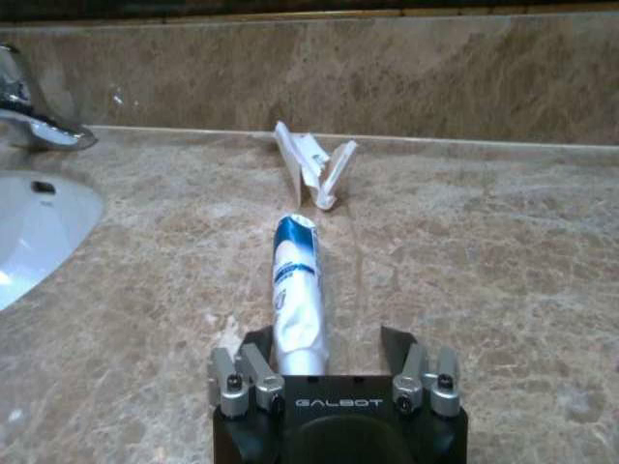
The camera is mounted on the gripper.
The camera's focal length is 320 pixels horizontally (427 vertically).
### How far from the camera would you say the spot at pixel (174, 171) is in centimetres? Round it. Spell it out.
Forty-three centimetres

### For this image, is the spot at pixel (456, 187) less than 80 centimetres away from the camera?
Yes

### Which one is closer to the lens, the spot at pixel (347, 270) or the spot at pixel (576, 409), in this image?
The spot at pixel (576, 409)

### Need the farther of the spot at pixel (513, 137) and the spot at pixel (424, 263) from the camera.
The spot at pixel (513, 137)

